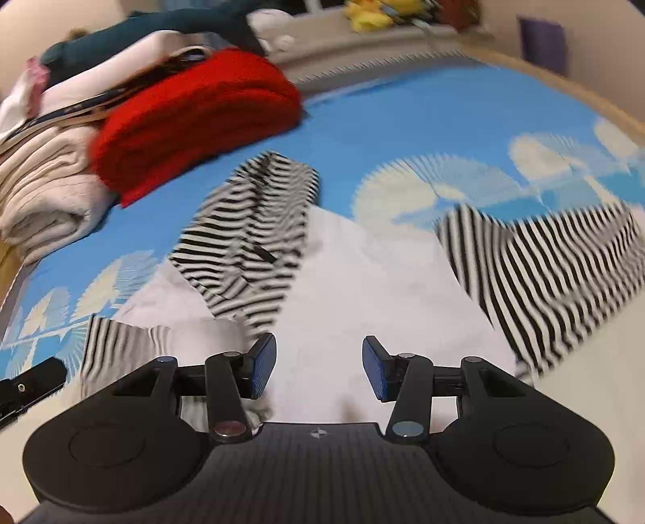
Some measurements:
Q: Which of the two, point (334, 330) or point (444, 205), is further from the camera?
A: Point (444, 205)
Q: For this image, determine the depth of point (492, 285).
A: Approximately 29.6 cm
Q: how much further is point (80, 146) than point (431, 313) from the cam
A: Approximately 31.6 cm
